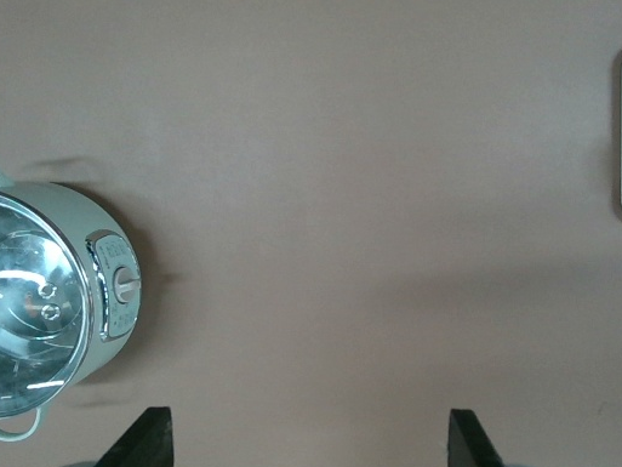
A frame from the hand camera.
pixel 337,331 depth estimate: 60.2 centimetres
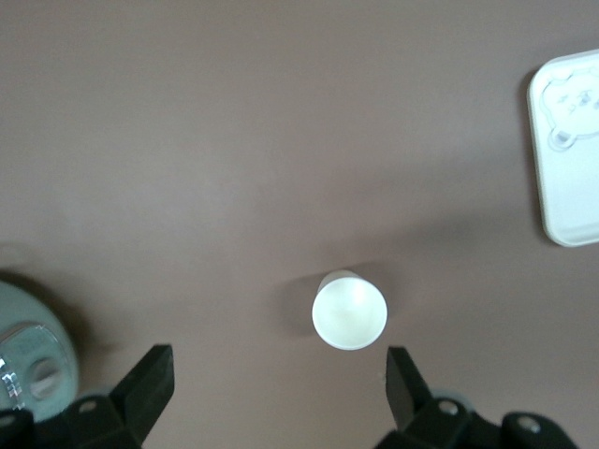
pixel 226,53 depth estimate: 42.7 centimetres
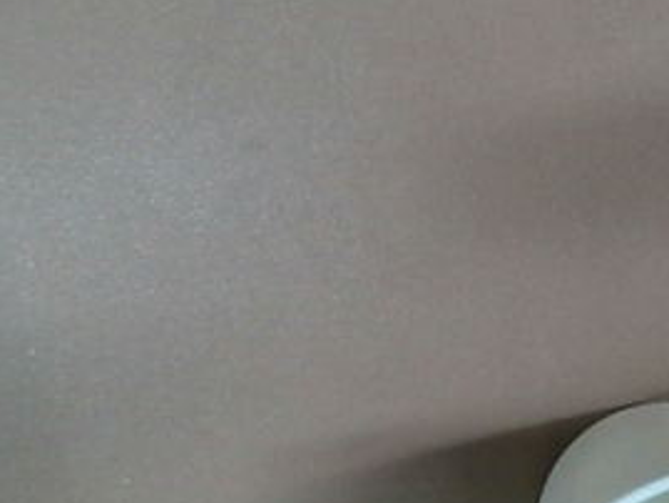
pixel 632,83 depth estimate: 20.6 centimetres
